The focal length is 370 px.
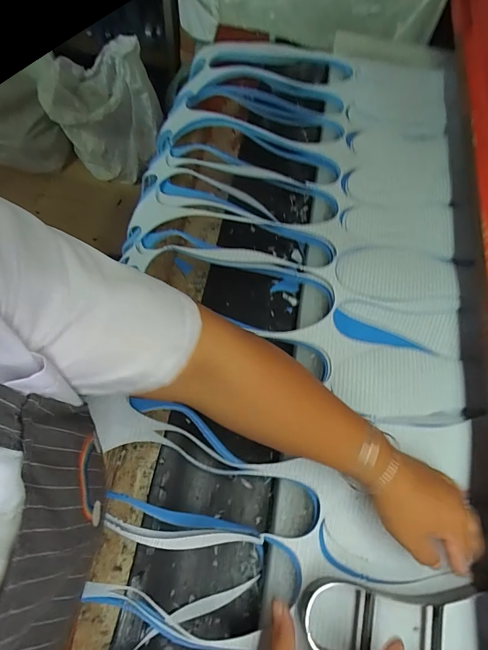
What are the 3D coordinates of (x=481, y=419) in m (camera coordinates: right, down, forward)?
(0.282, 0.112, 0.444)

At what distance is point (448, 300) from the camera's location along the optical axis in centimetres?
51.5

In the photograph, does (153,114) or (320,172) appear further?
(153,114)

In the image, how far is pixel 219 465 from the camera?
433 mm

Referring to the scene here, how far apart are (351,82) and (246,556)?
0.75 meters

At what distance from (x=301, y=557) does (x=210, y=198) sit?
446 mm

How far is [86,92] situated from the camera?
1345mm

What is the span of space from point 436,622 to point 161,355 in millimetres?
368

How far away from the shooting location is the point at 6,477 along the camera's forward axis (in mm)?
202

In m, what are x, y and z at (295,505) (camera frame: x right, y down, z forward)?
(0.058, 0.204, 0.421)

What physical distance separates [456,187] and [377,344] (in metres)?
0.30

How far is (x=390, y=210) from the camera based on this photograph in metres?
0.57

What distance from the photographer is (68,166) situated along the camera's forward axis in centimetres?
161.8

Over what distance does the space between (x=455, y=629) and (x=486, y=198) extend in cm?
52.1

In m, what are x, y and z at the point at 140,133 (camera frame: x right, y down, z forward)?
(-0.408, -0.753, 1.469)

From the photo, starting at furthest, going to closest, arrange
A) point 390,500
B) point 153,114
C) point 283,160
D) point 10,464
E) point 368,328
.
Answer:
point 153,114, point 283,160, point 368,328, point 390,500, point 10,464

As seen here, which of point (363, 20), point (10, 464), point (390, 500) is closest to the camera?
point (10, 464)

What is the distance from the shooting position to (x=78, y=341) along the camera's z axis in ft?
0.74

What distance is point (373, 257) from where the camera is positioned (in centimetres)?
55.0

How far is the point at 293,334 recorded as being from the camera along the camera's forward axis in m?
0.48

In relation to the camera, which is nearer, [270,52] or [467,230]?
[467,230]

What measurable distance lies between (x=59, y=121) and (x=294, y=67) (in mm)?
1039

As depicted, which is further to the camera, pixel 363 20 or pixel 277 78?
pixel 363 20
